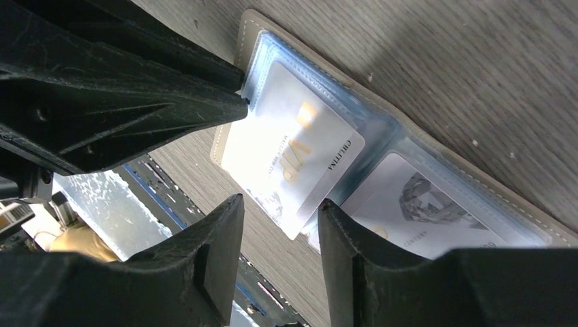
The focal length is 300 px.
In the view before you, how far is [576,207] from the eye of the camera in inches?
3.84

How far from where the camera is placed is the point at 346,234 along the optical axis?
0.093 metres

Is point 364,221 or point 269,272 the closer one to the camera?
point 364,221

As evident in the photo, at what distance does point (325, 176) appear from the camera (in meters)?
0.133

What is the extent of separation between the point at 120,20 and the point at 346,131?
9.2 cm

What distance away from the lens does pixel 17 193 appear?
0.367ft

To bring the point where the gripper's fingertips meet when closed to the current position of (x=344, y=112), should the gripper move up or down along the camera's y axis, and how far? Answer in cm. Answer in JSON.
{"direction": "up", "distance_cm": 3.9}

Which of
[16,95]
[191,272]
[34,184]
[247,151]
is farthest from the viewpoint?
[247,151]

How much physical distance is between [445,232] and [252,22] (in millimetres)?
120

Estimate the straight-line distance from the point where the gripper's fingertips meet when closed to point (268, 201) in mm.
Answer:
21

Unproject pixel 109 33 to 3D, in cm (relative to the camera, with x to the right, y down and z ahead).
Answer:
(-6.4, -4.8, 10.5)

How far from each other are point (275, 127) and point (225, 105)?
0.99 inches

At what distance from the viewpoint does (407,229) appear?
12.4 centimetres

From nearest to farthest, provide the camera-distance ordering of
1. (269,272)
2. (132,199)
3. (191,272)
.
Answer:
1. (191,272)
2. (269,272)
3. (132,199)

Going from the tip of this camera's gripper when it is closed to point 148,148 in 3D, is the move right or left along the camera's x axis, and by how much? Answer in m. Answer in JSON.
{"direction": "left", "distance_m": 0.061}

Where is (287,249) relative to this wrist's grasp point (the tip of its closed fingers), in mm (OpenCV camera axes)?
(5, 45, 76)

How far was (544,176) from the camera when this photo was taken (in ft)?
0.322

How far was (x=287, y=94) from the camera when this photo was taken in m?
0.127

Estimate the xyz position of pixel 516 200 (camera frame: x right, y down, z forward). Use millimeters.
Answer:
(83, 12, 105)

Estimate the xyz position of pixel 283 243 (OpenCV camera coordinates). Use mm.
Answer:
(-2, 58, 225)

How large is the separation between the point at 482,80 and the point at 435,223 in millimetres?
55

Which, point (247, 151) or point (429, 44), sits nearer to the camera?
point (429, 44)

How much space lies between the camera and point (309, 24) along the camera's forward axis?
0.116m

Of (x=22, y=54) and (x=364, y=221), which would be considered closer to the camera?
(x=22, y=54)

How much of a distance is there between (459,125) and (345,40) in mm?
52

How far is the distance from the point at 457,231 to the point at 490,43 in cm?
6.6

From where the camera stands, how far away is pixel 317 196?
0.462ft
